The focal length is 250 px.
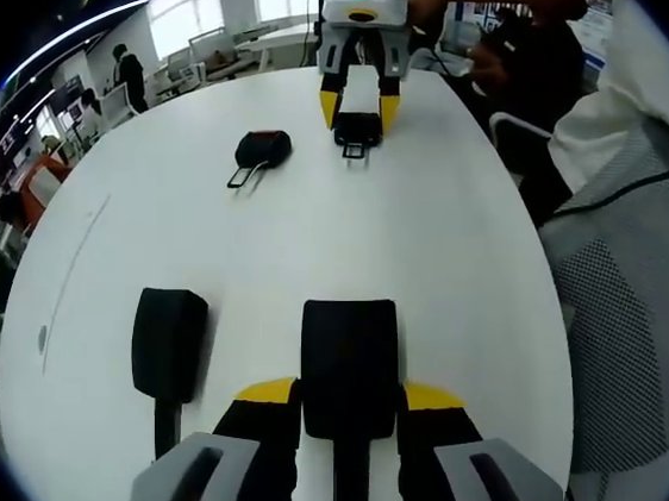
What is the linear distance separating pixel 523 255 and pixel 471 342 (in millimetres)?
98

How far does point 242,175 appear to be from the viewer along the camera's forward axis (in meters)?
0.25

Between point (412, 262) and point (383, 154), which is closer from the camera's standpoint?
point (412, 262)

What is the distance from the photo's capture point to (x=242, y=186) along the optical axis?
229mm

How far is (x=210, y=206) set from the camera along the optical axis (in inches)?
8.83

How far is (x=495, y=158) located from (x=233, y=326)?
0.33 metres

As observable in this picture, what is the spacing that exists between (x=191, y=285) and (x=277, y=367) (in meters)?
0.10

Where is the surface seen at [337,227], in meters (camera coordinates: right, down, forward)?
(0.002, -0.018, 0.198)

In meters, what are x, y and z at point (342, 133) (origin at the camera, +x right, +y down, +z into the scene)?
(0.007, -0.126, 0.252)

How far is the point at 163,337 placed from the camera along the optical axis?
4.94 inches

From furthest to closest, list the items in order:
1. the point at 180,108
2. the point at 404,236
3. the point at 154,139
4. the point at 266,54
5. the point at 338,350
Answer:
the point at 266,54, the point at 180,108, the point at 154,139, the point at 404,236, the point at 338,350

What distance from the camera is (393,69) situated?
0.21 m

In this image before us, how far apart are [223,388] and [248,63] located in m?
3.10

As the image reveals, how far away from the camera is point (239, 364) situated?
0.461 feet

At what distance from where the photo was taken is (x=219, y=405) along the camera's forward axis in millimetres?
125

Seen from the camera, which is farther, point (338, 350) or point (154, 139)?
point (154, 139)

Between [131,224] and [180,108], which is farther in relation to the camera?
[180,108]

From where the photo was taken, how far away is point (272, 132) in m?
0.25

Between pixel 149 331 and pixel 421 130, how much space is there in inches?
13.75

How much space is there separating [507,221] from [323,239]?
0.17m

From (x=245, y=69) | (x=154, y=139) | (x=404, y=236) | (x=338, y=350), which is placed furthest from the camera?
(x=245, y=69)

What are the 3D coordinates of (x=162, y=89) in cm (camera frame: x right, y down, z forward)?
(-234.1, -220.1, 229.1)

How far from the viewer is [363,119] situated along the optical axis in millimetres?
254
